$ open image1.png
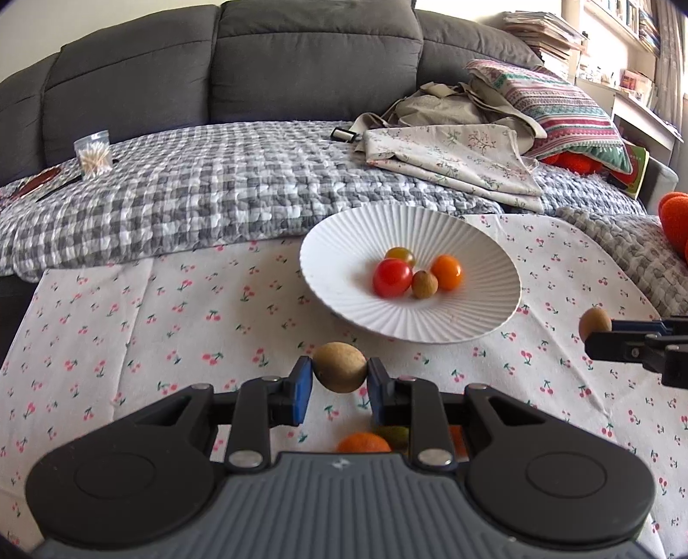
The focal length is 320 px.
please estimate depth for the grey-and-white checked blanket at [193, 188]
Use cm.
~37.2 centimeters
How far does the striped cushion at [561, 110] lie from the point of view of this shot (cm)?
~52.9 centimeters
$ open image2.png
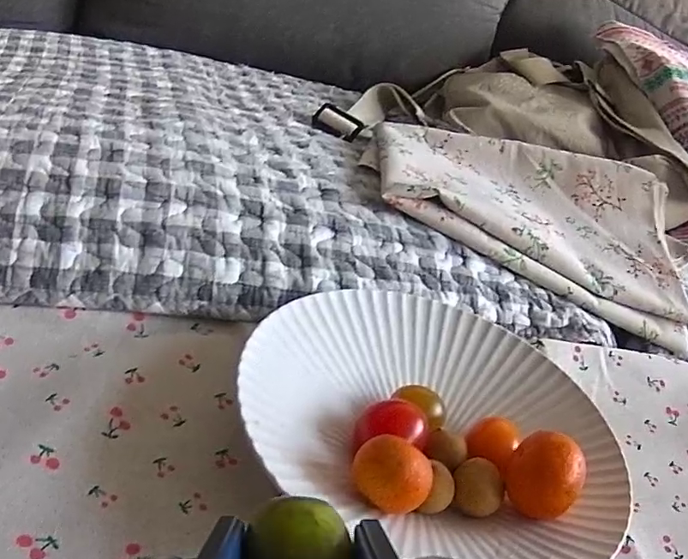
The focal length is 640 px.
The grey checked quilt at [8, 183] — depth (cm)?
~35.7 centimeters
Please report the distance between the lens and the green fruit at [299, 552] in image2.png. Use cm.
~12.5 centimeters
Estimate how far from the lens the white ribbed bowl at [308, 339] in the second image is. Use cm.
~34.8 centimeters
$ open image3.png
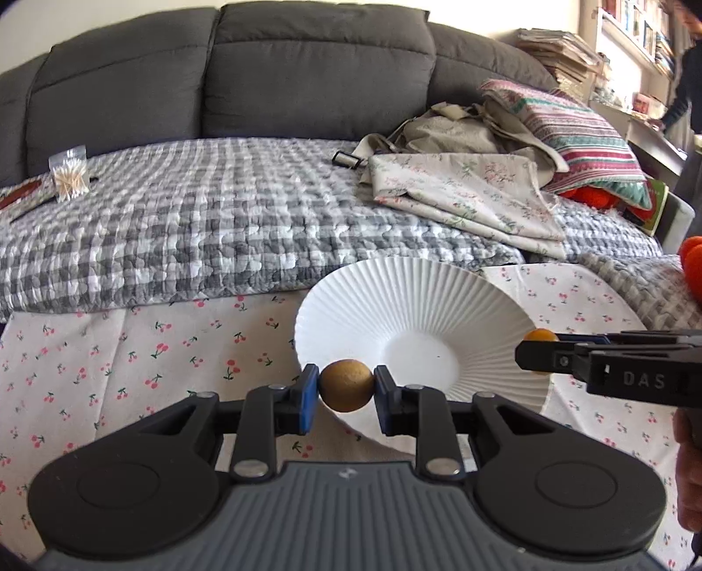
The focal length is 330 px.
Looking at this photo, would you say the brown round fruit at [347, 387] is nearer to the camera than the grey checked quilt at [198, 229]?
Yes
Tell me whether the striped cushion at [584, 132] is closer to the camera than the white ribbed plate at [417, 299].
No
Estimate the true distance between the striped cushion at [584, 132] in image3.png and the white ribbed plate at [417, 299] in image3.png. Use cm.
~59.7 centimeters
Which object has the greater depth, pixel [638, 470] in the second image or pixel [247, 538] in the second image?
Pixel [638, 470] in the second image
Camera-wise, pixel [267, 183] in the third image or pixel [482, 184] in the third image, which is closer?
Pixel [267, 183] in the third image
